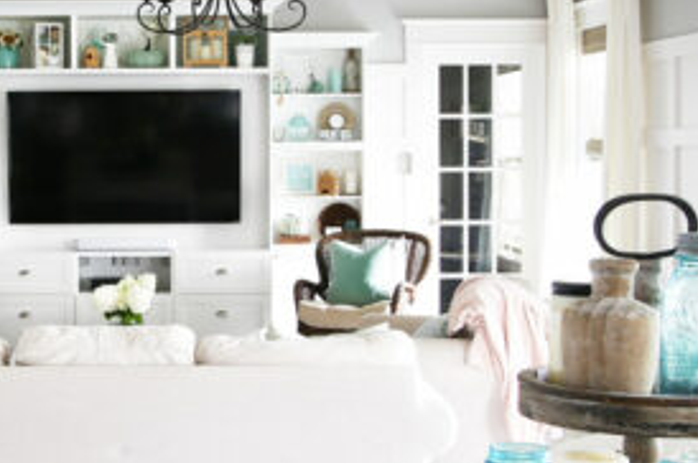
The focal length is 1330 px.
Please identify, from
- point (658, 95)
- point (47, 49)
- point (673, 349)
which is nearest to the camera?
point (673, 349)

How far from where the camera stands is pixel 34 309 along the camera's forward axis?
819cm

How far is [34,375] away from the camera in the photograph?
13.2 feet

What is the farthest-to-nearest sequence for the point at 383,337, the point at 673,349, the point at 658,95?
the point at 658,95 → the point at 383,337 → the point at 673,349

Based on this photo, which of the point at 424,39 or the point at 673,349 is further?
the point at 424,39

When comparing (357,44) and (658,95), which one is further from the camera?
(357,44)

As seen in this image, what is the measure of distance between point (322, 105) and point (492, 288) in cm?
410

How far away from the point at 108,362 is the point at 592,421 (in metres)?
2.81

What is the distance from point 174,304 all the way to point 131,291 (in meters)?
2.25

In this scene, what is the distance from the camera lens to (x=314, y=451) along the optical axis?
13.6ft

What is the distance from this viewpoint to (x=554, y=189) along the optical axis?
8251 mm

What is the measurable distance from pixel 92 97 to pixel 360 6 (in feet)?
6.01

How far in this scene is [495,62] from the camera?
8.77 m

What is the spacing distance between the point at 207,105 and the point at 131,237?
0.98 metres

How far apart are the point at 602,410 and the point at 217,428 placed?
274 centimetres

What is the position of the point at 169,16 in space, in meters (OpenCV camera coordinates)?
(-1.11, -1.33, 8.14)

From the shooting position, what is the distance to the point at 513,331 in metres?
4.67

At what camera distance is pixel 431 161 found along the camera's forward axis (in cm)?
874

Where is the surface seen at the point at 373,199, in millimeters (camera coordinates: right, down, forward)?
(150, -208, 8662)

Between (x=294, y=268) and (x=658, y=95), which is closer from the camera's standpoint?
(x=658, y=95)

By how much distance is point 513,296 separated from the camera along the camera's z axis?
4.74m

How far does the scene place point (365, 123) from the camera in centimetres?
849

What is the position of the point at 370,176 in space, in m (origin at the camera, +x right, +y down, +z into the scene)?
(0.13, -0.35, 8.62)
